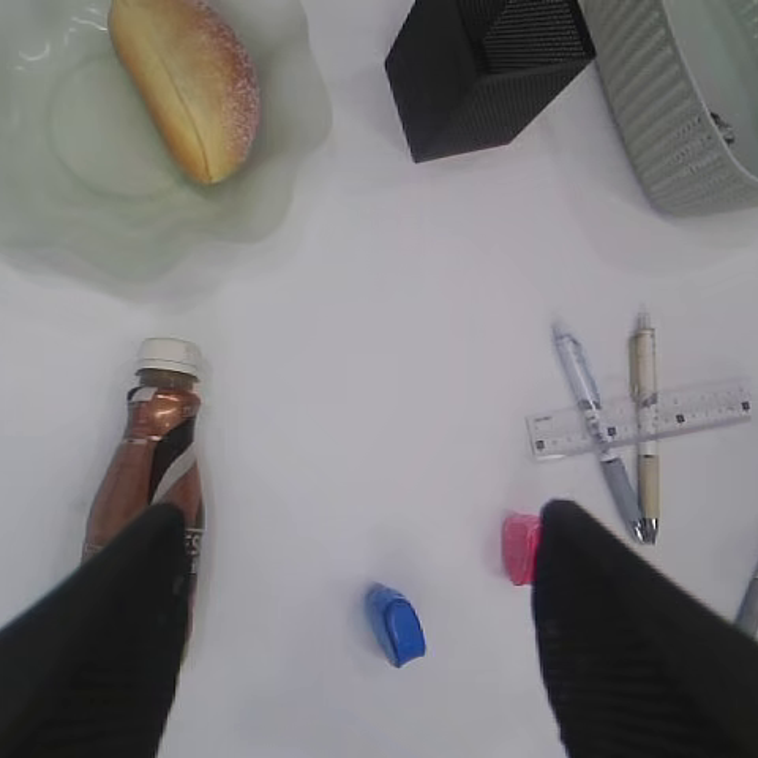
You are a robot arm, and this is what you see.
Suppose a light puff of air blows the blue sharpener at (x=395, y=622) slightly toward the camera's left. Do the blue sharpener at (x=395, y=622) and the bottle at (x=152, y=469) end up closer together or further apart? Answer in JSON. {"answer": "closer together"}
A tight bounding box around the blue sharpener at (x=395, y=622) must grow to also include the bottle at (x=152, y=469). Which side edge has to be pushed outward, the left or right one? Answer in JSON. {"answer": "left"}
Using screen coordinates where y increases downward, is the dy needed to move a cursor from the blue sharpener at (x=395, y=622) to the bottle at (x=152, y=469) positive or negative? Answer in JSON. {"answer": "negative"}
